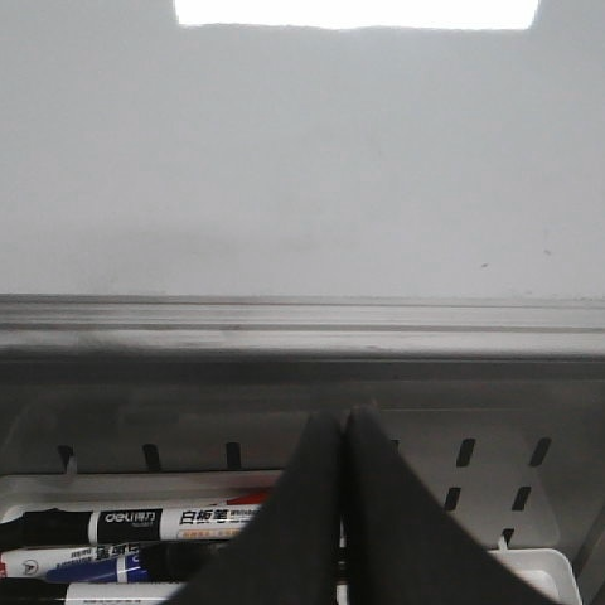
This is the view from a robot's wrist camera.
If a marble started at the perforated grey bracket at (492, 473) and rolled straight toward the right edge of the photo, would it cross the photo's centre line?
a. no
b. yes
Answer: a.
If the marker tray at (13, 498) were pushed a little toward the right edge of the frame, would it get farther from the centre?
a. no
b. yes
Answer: a.
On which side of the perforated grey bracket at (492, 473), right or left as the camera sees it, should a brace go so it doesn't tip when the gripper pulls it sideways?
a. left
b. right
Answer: a.
